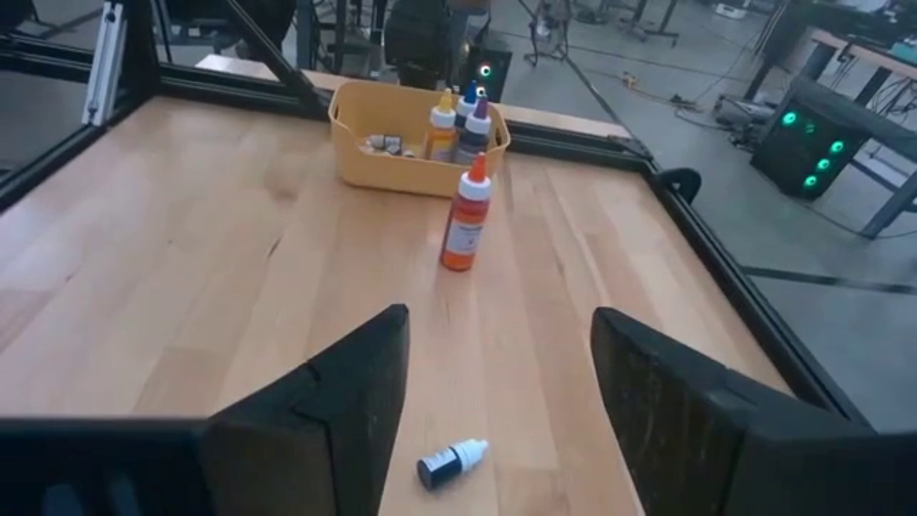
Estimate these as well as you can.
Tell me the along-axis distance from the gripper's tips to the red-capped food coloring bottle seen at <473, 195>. 306 millimeters from the fingertips.
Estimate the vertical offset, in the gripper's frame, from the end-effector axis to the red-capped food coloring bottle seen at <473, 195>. Move the gripper 39 millimeters down.
